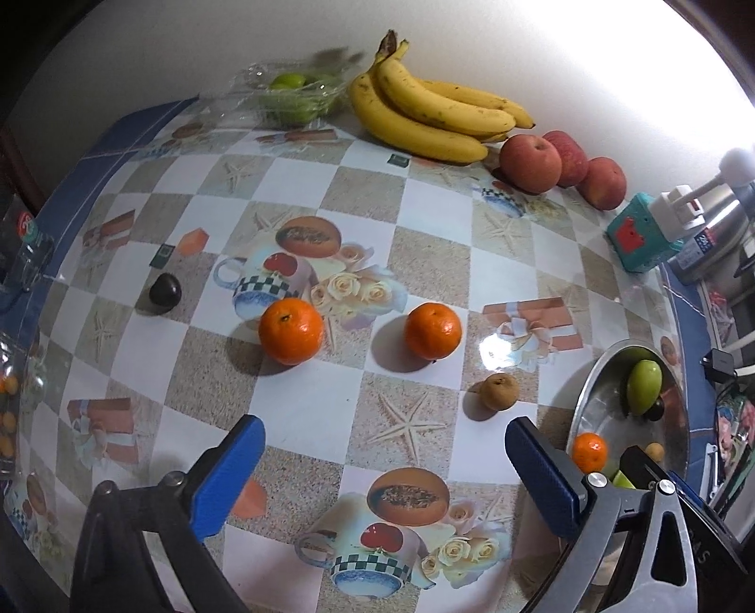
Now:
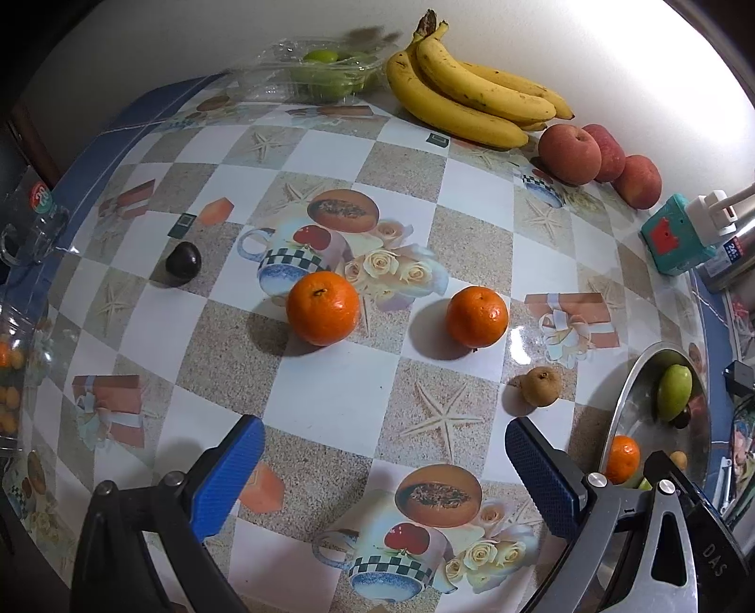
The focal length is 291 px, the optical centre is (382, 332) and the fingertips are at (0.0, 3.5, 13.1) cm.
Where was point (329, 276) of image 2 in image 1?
[294, 302]
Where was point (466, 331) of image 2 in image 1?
[421, 345]
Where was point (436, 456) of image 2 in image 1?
[402, 460]
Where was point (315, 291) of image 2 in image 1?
[282, 317]
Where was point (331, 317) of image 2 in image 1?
[298, 339]
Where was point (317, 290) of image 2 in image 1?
[284, 316]
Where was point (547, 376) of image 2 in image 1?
[503, 381]
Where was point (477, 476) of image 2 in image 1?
[443, 477]
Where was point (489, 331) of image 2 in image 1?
[443, 344]
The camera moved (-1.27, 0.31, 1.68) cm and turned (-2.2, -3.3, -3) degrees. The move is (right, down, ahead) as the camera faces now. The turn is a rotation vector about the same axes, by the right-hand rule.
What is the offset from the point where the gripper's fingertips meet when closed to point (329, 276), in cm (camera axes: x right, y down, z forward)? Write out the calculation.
In image 1: (294, 302)
Lens distortion: too large to triangulate
Depth ≈ 14.9 cm
Right of the camera ≈ -2.8 cm
Down from the camera ≈ -3.0 cm
Offset = (right, down, depth) - fingertips = (-2.8, -3.0, 14.9) - (0.0, 3.5, 13.1) = (-2.8, -6.5, 1.8) cm
Would closing now pinch that exact spot? no
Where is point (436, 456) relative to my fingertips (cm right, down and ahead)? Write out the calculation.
In image 1: (402, 460)
Lens distortion: too large to triangulate
Depth ≈ 15.4 cm
Right of the camera ≈ 3.1 cm
Down from the camera ≈ 7.1 cm
Offset = (right, down, depth) - fingertips = (3.1, 7.1, 15.4) - (0.0, 3.5, 13.1) = (3.1, 3.6, 2.3) cm
Would closing now pinch that exact spot? no
